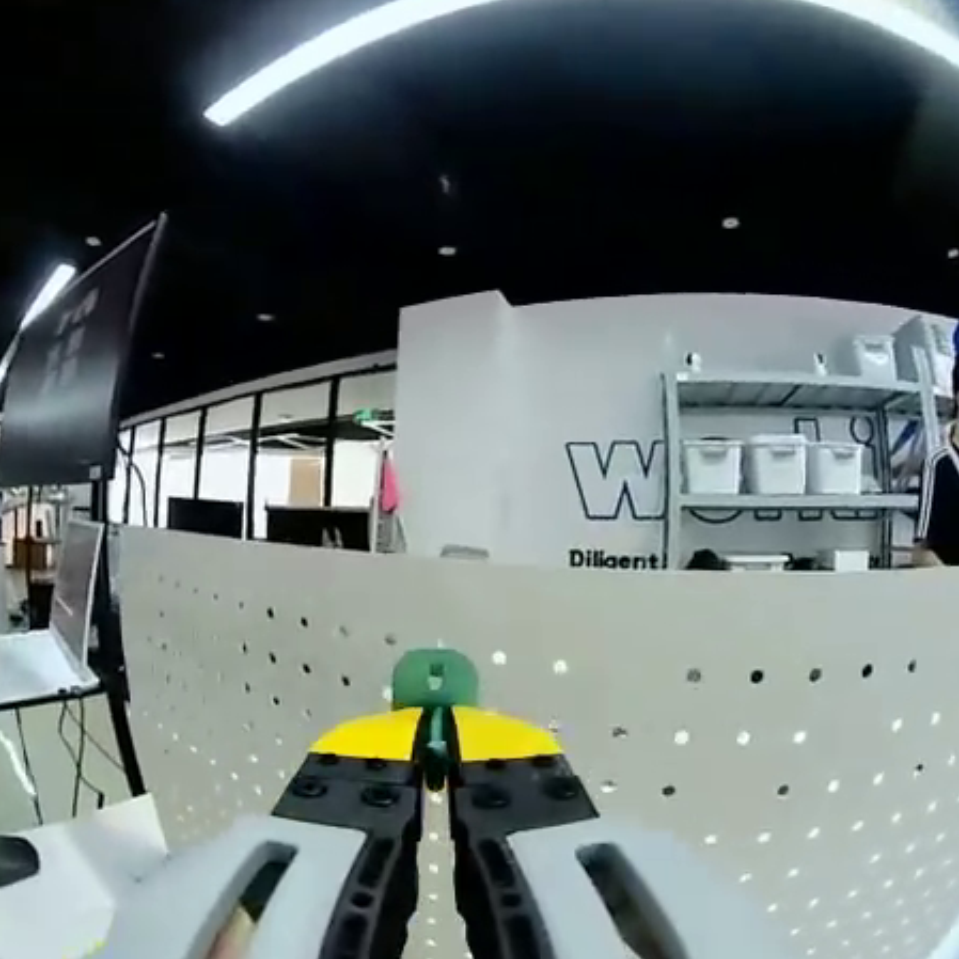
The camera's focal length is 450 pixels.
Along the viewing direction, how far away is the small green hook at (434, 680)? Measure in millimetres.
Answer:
Roughly 120 millimetres.
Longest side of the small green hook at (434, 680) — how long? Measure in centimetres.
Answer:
Roughly 2.5 centimetres.
